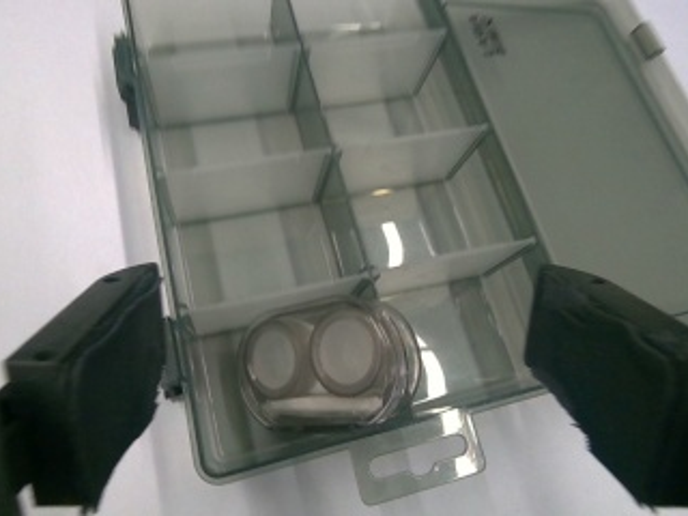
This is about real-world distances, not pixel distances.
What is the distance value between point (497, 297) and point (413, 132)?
8.7 cm

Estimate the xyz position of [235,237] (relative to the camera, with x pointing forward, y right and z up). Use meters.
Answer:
(0.194, -0.046, 0.009)

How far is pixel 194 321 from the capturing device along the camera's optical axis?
149 millimetres

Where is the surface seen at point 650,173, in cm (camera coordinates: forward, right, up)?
(24.6, 15.2, 4.2)

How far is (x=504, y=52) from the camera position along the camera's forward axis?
0.24 m

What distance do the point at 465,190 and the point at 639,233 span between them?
0.282 feet

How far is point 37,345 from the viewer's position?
6.3 centimetres

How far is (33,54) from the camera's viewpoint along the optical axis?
0.669ft

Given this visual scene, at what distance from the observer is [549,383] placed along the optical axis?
0.311 ft

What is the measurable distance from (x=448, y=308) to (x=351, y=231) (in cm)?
6.3

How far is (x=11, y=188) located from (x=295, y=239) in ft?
0.39

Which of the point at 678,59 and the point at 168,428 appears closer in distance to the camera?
the point at 168,428

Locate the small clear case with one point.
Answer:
(330, 366)

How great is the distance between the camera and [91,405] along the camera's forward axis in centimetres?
6.3

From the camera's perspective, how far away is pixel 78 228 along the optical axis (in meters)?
0.18

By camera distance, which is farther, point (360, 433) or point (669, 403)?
point (360, 433)

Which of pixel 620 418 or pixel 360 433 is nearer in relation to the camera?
pixel 620 418

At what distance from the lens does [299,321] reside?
0.15 metres
